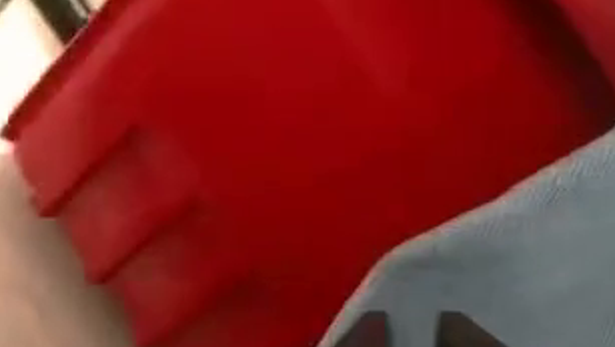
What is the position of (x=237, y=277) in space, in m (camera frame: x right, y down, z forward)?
(-0.026, 0.039, 0.244)

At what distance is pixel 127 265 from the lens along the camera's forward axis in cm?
27.0

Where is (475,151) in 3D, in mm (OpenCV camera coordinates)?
(53, -7, 202)

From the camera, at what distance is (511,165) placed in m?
0.197

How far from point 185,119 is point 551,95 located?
129mm

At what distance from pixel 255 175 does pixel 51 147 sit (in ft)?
0.320

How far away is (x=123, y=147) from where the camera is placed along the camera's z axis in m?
0.261

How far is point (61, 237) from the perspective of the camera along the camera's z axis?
28.7cm

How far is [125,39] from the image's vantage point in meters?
0.256

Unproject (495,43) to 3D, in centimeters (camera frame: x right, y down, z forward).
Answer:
(5.7, -3.9, 19.7)

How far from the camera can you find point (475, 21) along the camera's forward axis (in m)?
0.199

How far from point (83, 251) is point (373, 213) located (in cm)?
13.2

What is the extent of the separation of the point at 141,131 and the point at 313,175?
7.5cm

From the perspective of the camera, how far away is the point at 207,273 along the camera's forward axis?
0.818 ft

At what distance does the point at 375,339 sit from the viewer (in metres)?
0.089

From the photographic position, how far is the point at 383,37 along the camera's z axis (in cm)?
21.0

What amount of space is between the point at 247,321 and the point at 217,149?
66mm

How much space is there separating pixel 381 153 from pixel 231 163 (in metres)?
0.057
